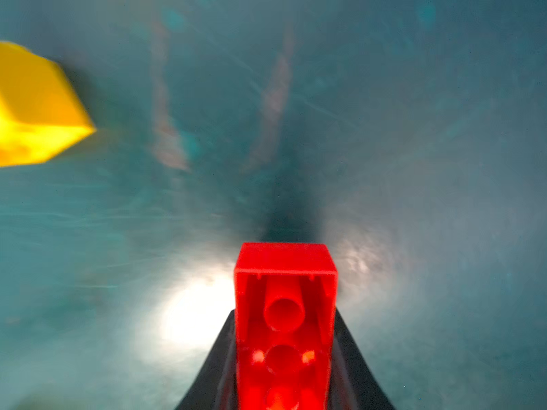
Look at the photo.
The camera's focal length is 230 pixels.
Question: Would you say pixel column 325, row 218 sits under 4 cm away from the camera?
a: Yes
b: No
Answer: b

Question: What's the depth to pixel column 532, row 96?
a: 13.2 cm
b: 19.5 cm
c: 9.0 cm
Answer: c

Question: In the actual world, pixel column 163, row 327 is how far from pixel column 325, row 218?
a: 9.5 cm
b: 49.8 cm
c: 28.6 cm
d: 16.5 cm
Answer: a

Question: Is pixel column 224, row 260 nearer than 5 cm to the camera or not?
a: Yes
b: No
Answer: b

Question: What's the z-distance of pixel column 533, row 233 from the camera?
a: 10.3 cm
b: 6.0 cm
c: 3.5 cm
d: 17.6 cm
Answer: a

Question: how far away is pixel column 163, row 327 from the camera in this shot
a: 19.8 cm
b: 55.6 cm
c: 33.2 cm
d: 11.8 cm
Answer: d

